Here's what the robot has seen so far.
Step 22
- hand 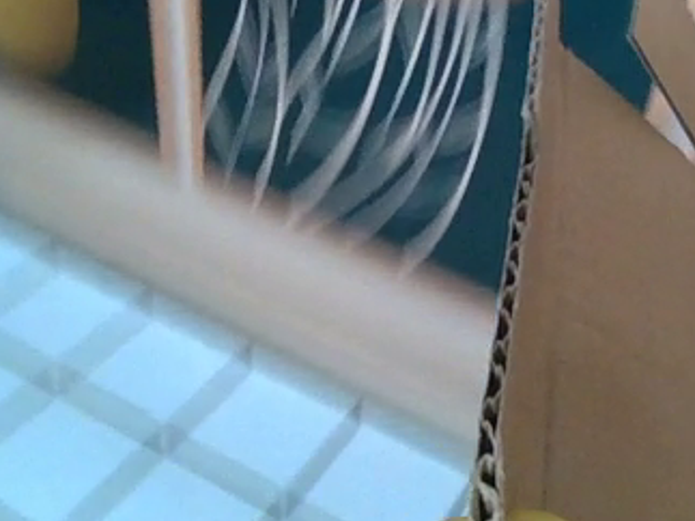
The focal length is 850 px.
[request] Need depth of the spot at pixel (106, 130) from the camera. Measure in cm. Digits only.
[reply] 70.3
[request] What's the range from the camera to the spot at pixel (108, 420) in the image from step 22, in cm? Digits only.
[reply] 63.1
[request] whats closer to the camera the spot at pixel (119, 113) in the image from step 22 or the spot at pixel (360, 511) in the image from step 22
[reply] spot at pixel (360, 511) in the image from step 22
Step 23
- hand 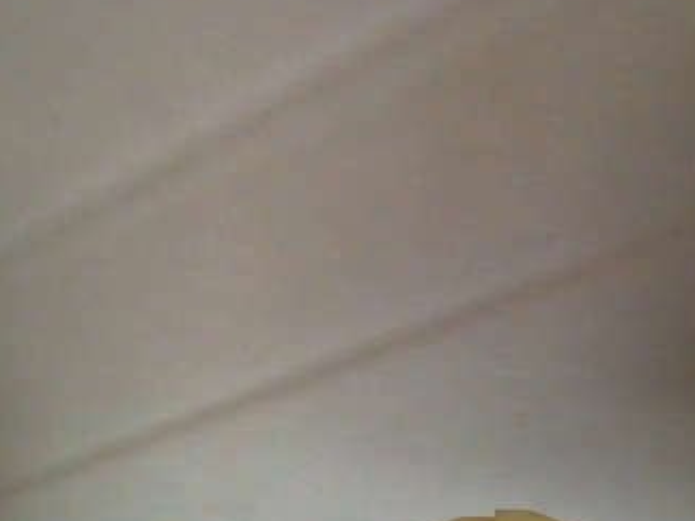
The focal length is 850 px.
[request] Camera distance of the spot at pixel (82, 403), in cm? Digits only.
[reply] 19.4
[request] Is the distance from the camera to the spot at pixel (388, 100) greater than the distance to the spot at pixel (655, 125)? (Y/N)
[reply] Y
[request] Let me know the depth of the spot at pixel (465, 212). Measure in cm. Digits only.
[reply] 14.4
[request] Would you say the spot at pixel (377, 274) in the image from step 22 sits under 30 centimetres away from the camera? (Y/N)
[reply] N
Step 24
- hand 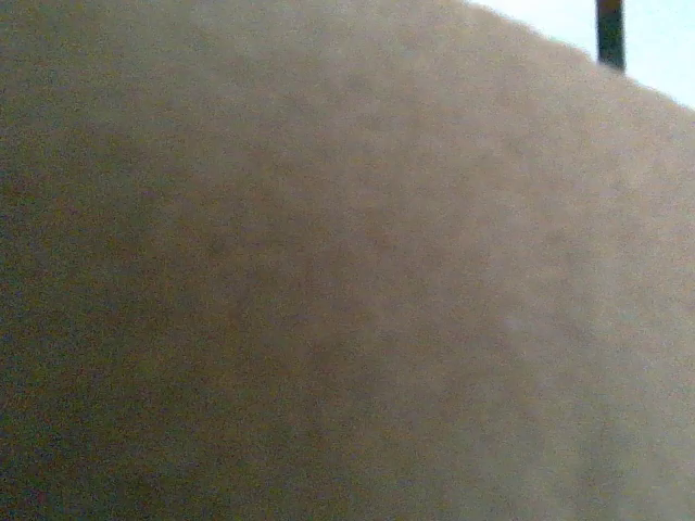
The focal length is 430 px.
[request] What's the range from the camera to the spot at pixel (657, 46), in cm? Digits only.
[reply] 6.2
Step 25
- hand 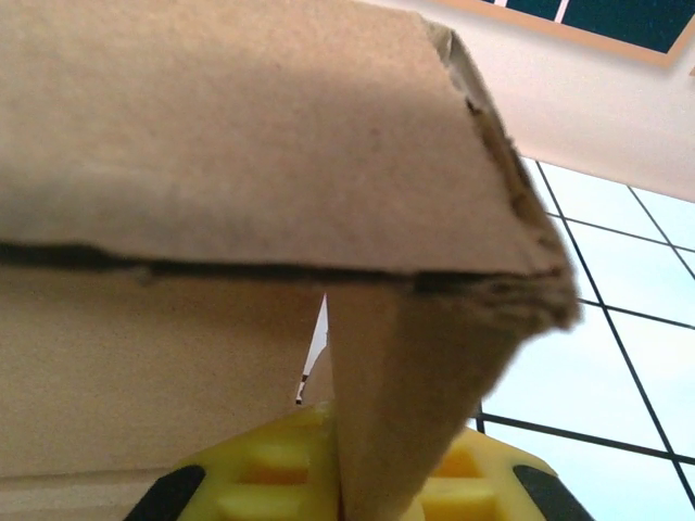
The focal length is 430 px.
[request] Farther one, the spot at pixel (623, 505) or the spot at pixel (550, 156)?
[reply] spot at pixel (550, 156)
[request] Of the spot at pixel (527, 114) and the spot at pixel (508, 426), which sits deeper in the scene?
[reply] spot at pixel (527, 114)
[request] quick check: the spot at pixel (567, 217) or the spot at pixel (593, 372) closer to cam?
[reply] spot at pixel (593, 372)
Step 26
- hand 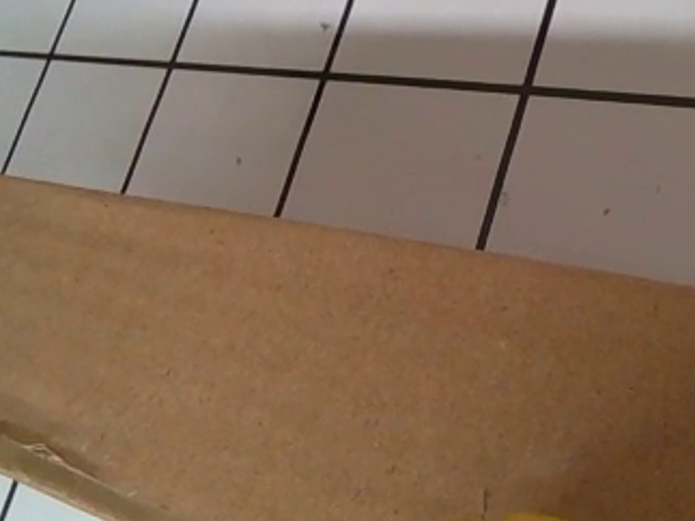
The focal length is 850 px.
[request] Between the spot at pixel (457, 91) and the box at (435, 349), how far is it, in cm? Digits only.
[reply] 23.3
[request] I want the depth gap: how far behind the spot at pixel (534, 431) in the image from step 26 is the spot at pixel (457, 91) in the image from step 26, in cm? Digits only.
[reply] 22.9
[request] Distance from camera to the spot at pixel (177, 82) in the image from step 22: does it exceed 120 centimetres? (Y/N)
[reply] N
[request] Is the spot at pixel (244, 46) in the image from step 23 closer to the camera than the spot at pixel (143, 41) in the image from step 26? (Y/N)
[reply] Y
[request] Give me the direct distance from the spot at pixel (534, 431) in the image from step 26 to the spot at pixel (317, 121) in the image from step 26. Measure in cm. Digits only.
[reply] 28.2
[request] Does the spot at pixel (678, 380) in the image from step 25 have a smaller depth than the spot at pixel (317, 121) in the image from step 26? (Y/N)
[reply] Y
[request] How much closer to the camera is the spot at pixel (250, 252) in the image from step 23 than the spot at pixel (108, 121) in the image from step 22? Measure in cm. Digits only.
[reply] 52.7
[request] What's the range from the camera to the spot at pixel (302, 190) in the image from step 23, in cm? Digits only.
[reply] 16.3
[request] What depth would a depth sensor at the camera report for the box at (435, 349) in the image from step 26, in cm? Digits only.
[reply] 11.8
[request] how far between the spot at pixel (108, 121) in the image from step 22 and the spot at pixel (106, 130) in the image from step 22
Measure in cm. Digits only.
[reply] 0.9
